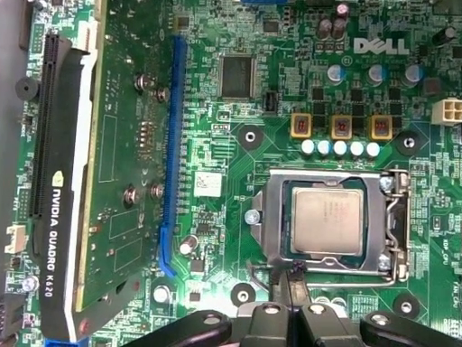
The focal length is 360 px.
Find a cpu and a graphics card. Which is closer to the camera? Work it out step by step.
Cpu: at (328, 223), depth ≈ 16.2 cm
Graphics card: at (74, 185), depth ≈ 10.5 cm
Comparison: 10.5 < 16.2
Closer: graphics card
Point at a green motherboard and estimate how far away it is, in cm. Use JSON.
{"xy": [425, 175], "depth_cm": 16.7}
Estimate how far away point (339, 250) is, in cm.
16.2
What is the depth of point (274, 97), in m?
0.166
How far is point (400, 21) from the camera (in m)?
0.173
